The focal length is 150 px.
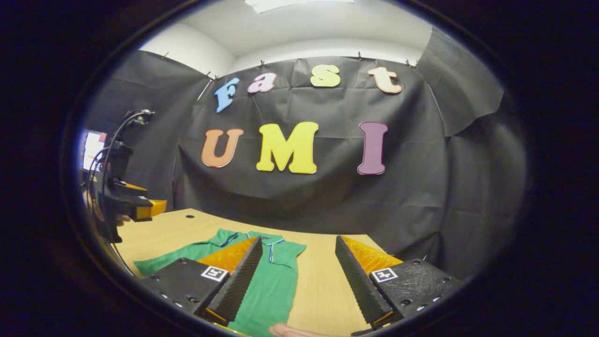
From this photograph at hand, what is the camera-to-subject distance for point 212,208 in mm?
862

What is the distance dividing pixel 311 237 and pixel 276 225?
0.739 feet

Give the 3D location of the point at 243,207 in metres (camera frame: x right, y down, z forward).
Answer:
(-0.348, 0.233, 0.831)

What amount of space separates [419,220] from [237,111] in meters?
1.406

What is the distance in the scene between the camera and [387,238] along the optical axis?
0.642m

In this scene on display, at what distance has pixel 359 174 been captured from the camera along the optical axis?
2.350ft

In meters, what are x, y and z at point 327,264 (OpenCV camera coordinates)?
(0.092, 0.362, 0.423)

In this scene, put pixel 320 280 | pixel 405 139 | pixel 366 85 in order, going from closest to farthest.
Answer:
pixel 320 280
pixel 405 139
pixel 366 85

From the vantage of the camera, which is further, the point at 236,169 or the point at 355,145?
the point at 236,169

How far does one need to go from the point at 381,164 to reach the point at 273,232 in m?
0.679

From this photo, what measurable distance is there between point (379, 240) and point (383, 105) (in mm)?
873

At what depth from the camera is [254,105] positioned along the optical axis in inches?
35.28

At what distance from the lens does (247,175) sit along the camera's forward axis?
2.749 feet

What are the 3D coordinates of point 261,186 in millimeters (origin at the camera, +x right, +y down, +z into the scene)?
(-223, 83, 818)

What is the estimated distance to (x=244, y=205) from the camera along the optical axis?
2.723ft

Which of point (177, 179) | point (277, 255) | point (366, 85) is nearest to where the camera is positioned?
point (277, 255)

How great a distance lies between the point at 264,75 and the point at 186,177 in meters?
1.107

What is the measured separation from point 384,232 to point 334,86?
1.024 m

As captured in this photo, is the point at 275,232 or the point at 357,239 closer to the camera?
the point at 357,239

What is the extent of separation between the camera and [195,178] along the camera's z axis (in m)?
0.890

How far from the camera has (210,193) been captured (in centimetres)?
86.7

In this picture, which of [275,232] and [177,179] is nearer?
[275,232]

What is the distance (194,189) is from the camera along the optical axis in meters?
0.890
